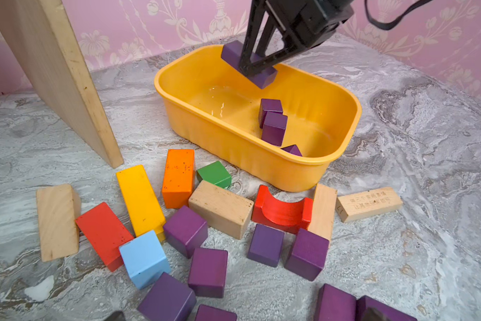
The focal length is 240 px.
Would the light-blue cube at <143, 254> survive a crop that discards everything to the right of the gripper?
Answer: yes
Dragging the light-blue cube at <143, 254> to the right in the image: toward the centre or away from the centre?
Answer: toward the centre
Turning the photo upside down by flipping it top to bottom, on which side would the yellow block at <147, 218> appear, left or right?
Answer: left
